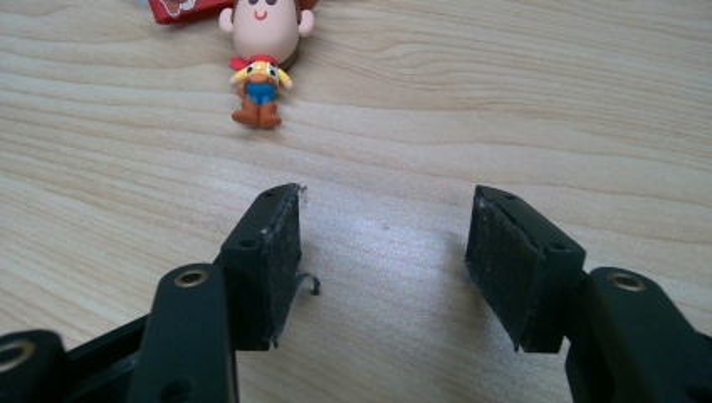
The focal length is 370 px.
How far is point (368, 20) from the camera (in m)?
0.17
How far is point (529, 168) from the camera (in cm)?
12.7
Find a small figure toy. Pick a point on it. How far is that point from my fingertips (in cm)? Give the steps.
Where the fingertips would meet: pixel (383, 229), depth ≈ 11.2 cm
Small figure toy: pixel (261, 76), depth ≈ 12.8 cm
Forward = object depth - fingertip depth = 12.8 - 11.2 = 1.6 cm
Right of the fingertips ≈ -4.2 cm
Down from the fingertips ≈ -5.3 cm
Total distance = √(forward² + right² + down²) = √(1.6² + (-4.2)² + (-5.3)²) = 6.9 cm
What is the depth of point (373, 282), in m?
0.11
